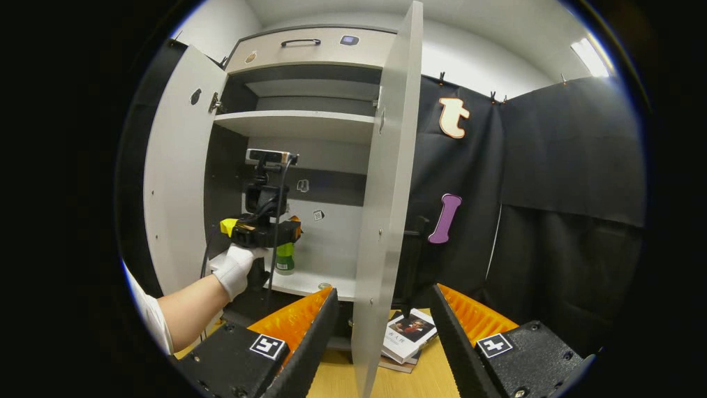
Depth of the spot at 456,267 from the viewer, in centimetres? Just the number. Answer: 102.0
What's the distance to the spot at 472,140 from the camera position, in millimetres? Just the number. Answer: 955
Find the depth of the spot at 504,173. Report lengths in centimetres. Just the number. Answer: 93.7
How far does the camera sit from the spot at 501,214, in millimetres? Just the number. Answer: 969
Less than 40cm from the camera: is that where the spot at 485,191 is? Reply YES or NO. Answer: NO
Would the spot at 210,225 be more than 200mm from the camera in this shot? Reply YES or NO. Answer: YES
